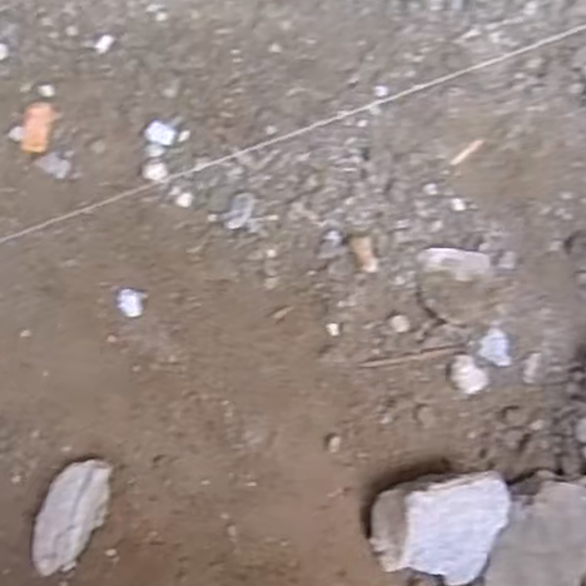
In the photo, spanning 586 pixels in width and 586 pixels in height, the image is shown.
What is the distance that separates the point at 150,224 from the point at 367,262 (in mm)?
117

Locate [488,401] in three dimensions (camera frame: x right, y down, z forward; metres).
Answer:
(0.102, 0.057, 0.440)

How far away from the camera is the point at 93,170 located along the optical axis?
1.471 ft

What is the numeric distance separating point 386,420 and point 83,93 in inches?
9.50

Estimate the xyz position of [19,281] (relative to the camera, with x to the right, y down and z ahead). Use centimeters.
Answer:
(-14.8, -0.6, 44.0)

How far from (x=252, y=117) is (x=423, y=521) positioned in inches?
8.98

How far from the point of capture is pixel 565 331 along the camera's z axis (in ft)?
1.464

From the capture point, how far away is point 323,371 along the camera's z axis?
431 mm

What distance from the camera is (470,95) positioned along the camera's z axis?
1.487 ft

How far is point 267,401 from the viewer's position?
0.428m

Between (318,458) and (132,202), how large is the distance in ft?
0.553

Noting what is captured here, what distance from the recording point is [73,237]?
442 millimetres

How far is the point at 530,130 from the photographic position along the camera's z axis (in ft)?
1.479

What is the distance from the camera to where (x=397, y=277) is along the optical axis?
1.441 feet

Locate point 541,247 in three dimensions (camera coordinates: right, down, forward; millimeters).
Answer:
(128, -23, 442)

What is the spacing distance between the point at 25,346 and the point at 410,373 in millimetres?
203

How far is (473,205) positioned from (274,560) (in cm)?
21.2

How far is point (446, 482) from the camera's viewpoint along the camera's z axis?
410 millimetres
